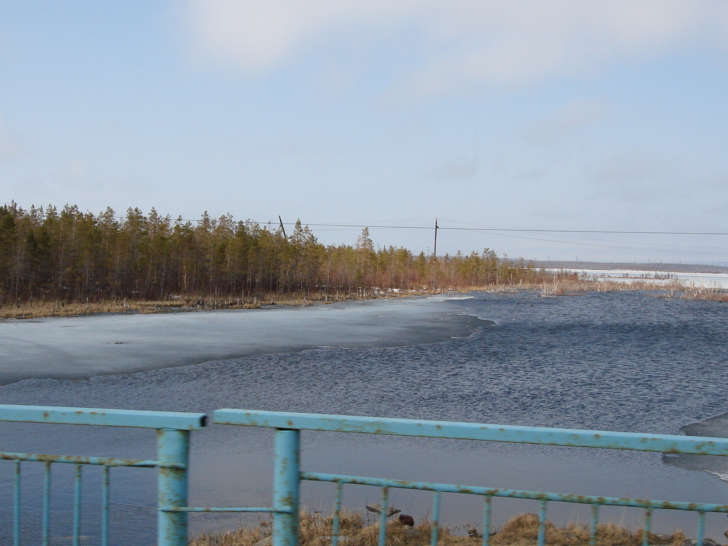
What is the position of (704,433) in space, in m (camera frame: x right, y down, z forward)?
(5.84, 2.77, 12.18)

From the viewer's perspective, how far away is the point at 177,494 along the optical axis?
2341mm

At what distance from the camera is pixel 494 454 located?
10651mm

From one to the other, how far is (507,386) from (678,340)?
52.2 ft

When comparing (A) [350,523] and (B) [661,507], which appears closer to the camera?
(B) [661,507]

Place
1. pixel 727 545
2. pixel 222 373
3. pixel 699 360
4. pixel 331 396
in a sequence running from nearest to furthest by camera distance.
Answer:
1. pixel 727 545
2. pixel 331 396
3. pixel 222 373
4. pixel 699 360

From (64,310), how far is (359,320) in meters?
18.1

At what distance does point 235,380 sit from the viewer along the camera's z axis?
55.2 ft

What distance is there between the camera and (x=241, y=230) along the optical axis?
2905 inches

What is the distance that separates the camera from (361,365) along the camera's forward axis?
19704 millimetres

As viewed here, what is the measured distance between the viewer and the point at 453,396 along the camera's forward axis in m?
15.5

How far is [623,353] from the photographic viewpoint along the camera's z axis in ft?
80.2

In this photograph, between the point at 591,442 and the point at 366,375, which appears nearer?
the point at 591,442

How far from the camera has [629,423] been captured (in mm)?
13024

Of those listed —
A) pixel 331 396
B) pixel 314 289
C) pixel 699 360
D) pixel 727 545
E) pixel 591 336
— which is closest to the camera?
pixel 727 545

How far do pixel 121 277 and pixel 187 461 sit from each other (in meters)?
63.6

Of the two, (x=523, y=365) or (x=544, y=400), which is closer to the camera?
(x=544, y=400)

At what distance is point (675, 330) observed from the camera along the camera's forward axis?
3461cm

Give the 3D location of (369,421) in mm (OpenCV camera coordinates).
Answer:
(19, 506, 2390)

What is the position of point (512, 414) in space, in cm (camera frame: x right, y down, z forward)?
(287, 275, 1364)

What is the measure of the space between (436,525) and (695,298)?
2943 inches

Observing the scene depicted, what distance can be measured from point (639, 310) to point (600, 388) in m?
36.5

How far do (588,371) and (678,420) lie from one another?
21.1 ft
